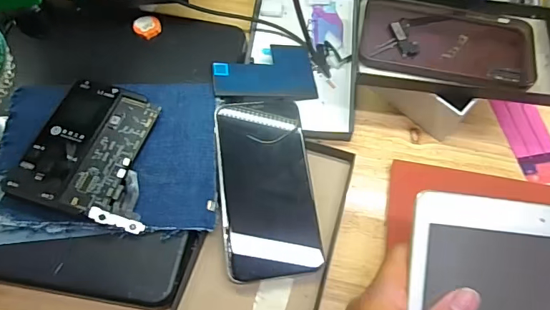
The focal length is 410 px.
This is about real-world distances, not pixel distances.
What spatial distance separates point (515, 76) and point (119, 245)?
0.341 metres

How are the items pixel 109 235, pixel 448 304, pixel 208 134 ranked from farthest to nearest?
pixel 208 134
pixel 109 235
pixel 448 304

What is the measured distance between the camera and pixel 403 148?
0.364 metres

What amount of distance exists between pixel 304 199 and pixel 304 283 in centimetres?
6.3

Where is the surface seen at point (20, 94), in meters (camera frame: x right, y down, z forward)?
(-0.209, -0.049, 0.351)

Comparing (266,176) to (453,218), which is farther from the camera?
(266,176)

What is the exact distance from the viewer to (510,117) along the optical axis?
37.9cm

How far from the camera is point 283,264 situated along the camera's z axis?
0.306m

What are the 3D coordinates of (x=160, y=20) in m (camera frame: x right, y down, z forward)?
(-0.106, -0.125, 0.388)

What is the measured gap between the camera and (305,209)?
1.045ft

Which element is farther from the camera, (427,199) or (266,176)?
(266,176)

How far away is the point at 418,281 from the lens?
0.253m

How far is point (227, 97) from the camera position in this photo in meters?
0.362

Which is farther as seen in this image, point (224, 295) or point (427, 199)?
point (224, 295)

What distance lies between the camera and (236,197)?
12.49 inches

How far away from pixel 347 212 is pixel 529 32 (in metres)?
0.222

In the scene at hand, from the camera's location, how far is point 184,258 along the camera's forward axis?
30.2cm

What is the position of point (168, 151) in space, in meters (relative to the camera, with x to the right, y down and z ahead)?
(-0.084, -0.003, 0.331)

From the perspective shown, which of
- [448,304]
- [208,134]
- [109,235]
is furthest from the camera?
[208,134]

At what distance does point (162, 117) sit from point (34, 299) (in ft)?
0.529

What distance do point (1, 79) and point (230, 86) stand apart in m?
0.180

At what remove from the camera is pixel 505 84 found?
1.082ft
